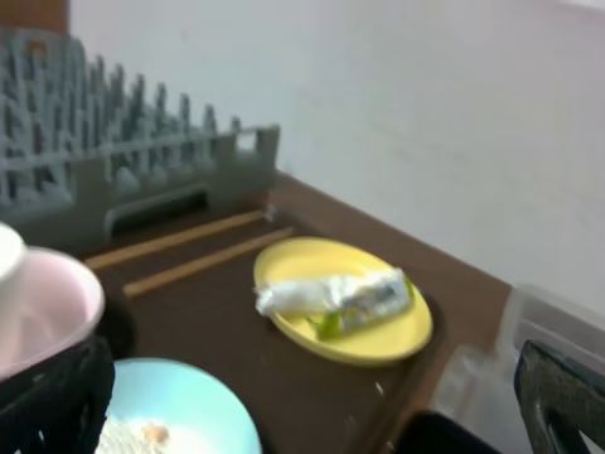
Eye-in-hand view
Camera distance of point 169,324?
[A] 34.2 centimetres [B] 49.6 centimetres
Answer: [A]
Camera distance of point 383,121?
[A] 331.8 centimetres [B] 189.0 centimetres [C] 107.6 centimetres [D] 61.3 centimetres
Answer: [D]
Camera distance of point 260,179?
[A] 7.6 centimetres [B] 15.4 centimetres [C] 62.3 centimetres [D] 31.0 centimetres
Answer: [C]
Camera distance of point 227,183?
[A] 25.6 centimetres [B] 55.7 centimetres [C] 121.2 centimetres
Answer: [B]
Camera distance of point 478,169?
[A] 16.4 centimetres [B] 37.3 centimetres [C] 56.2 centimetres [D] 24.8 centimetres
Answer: [C]
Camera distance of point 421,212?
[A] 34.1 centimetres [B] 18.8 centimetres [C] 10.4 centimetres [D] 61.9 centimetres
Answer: [D]
